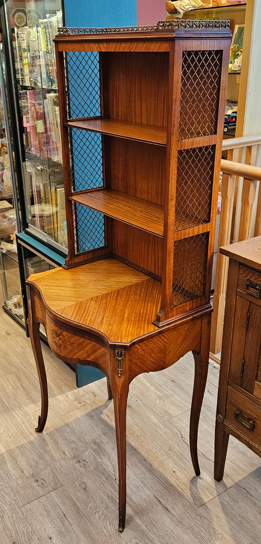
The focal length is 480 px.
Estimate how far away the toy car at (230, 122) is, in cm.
409.4
